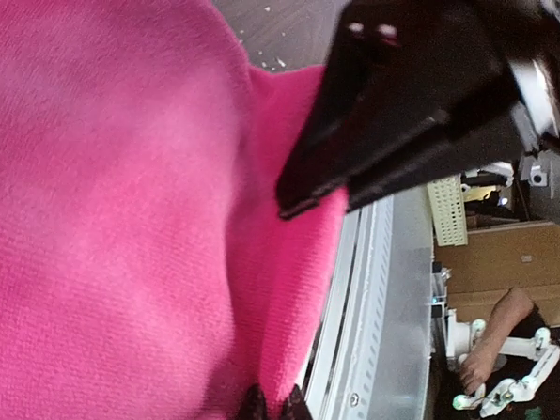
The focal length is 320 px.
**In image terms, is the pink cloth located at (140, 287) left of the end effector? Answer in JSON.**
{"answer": true}

